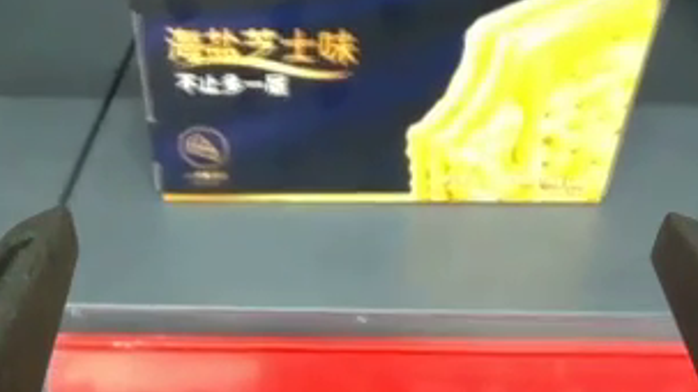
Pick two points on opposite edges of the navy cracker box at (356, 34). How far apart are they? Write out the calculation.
Physical span ≈ 16.6 cm
Endpoints: (137, 34), (653, 34)
Apparent span = 653 − 137 = 516 px
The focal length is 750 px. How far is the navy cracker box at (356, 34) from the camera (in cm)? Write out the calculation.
Depth = focal length × physical span ÷ apparent span = 750 × 16.6 ÷ 516 = 24.1 cm
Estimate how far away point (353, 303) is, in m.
0.24
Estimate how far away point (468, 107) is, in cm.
25.5
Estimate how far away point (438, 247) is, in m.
0.26
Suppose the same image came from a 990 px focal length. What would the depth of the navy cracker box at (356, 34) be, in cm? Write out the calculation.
Depth = focal length × physical span ÷ apparent span = 990 × 16.6 ÷ 516 = 31.8 cm
